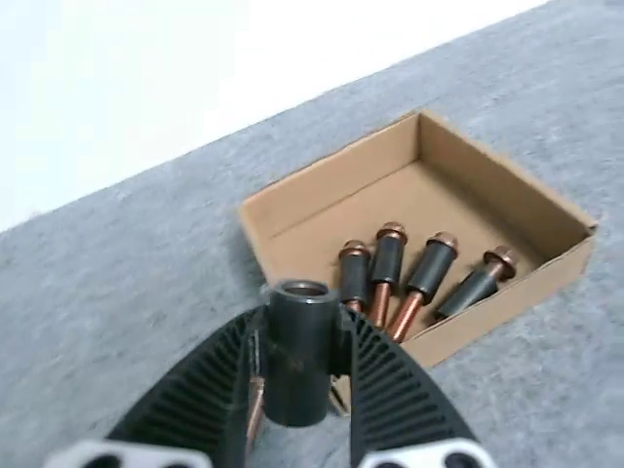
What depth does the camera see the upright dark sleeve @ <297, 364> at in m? approximately 0.118 m
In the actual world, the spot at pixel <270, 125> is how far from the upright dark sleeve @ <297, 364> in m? approximately 0.372 m
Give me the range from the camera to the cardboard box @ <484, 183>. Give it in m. approximately 0.281 m
